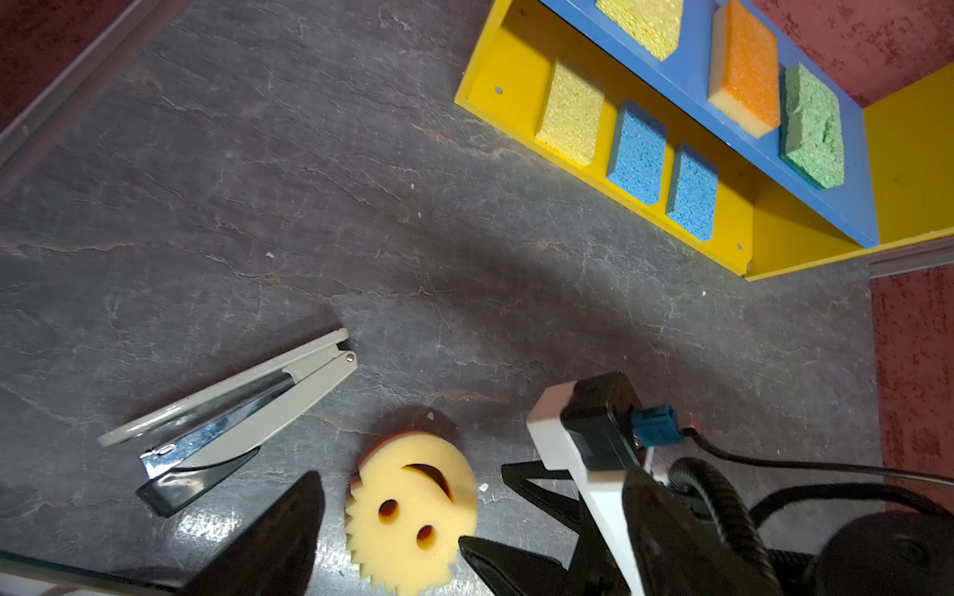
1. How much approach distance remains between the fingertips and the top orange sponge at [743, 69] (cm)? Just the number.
29.8
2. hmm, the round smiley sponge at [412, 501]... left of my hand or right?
left
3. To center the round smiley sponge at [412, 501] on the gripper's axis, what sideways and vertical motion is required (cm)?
left: 4.6, then down: 15.3
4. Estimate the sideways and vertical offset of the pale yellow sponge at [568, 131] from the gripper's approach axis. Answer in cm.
right: 11.2, then up: 7.1
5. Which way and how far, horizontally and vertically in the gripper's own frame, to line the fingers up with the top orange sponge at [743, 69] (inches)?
right: 9.7, then up: 4.8
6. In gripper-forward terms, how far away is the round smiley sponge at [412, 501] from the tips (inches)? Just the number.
3.8
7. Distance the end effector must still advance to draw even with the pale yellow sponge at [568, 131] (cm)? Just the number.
37.7
